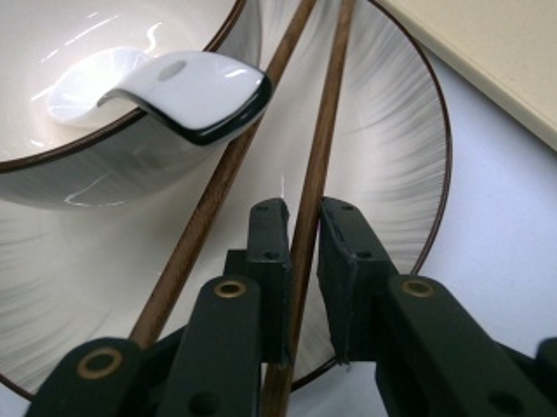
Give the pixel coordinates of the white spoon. 188,86
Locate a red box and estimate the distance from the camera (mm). The camera can't see the red box from here.
